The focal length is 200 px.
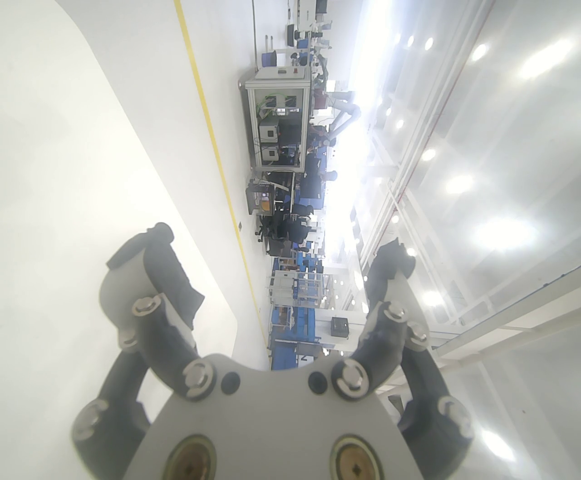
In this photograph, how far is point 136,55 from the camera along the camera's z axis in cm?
108.1

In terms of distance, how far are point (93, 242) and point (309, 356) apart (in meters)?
7.036

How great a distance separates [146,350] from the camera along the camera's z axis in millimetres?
69

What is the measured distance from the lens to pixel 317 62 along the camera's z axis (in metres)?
3.787

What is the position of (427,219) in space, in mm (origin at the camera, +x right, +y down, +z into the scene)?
(3894, -501, 5333)

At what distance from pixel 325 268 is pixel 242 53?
6.139m

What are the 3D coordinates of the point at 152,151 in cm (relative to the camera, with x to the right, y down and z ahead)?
(-77.4, -52.9, 123.6)

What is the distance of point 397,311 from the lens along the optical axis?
0.267 ft

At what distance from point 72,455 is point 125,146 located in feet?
1.318

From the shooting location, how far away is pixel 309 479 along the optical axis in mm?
45

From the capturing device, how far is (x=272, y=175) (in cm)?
346.1

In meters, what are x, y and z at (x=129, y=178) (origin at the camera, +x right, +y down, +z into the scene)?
(-0.227, -0.090, 0.305)

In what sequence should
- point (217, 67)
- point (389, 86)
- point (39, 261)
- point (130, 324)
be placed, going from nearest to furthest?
point (130, 324) < point (39, 261) < point (217, 67) < point (389, 86)

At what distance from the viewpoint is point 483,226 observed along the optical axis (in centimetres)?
402.4

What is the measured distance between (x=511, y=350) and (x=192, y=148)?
21.345 feet

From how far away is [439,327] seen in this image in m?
5.126

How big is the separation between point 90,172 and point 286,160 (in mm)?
3388

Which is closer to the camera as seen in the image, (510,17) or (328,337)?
(510,17)

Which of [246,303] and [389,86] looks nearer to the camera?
[246,303]

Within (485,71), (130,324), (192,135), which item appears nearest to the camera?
(130,324)

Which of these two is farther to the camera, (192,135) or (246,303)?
(246,303)

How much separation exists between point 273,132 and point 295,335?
5787 mm

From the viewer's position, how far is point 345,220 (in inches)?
269.38
